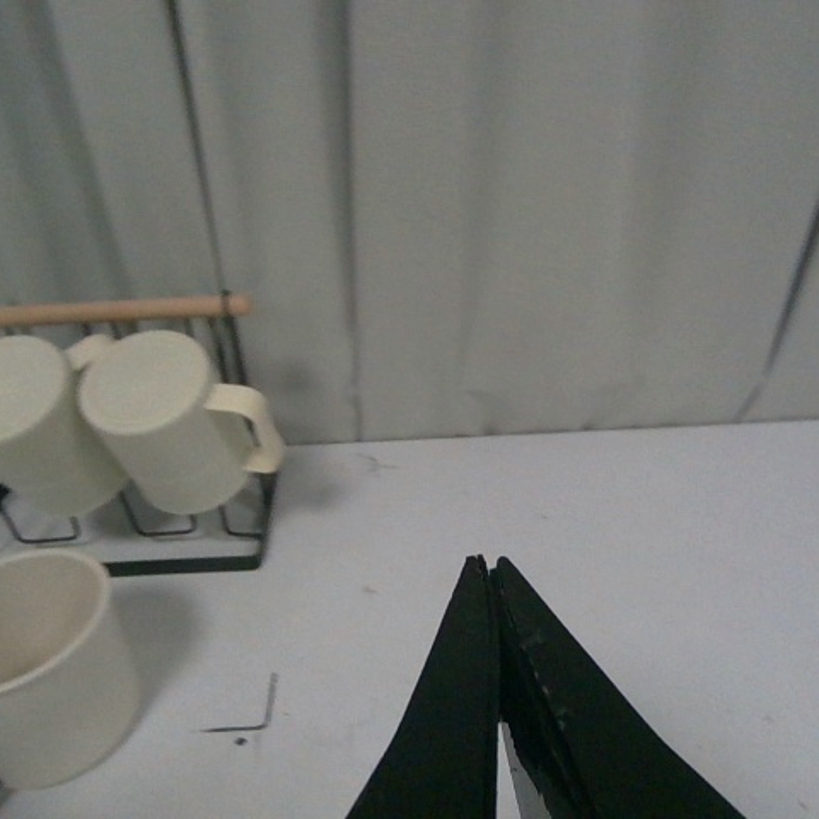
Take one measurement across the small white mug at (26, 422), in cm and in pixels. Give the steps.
Real span ≈ 10.7 cm
Opposite edges: (17, 337), (36, 505)
Span in the image = sqrt((36 - 17)^2 + (505 - 337)^2) = 169 px
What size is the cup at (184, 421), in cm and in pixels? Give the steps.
Real span ≈ 12.1 cm
Opposite edges: (121, 339), (238, 491)
Span in the image = sqrt((238 - 121)^2 + (491 - 339)^2) = 192 px
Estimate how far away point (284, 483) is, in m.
0.566
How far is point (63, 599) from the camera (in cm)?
37.9
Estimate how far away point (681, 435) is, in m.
0.615
